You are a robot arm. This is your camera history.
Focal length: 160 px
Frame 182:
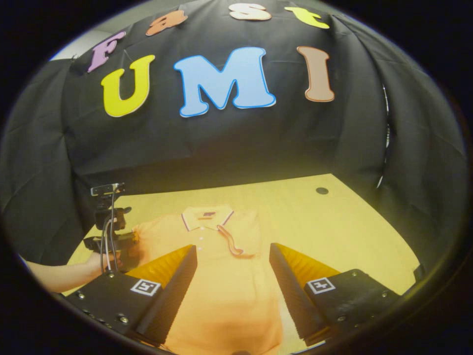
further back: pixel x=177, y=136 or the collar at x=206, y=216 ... pixel x=177, y=136
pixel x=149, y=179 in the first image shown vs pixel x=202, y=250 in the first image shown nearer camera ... pixel x=202, y=250 in the first image shown
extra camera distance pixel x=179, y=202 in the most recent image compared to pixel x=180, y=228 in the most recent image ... 14.7 cm
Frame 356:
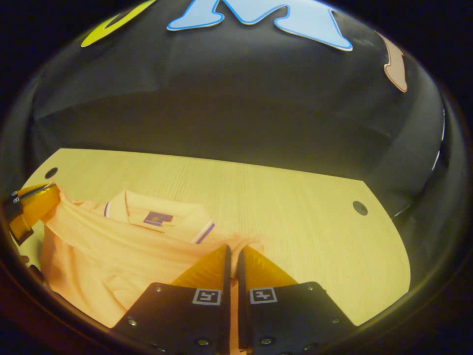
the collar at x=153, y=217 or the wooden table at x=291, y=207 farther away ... the wooden table
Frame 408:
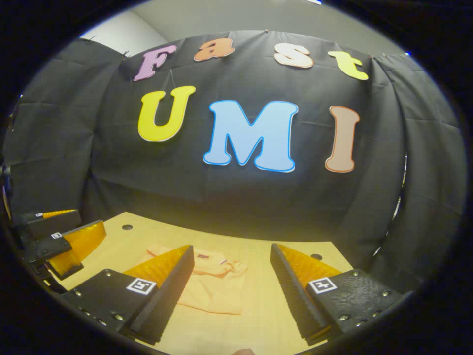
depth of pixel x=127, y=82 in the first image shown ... 43.5 cm
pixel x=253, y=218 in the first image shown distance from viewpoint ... 45.7 cm
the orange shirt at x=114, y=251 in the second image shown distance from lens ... 13.6 cm
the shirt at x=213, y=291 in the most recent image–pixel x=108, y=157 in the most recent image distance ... 87.6 cm
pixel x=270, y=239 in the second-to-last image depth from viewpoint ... 21.0 cm
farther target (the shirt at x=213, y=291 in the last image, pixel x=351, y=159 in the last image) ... pixel x=351, y=159 in the last image
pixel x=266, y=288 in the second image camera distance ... 6.4 cm
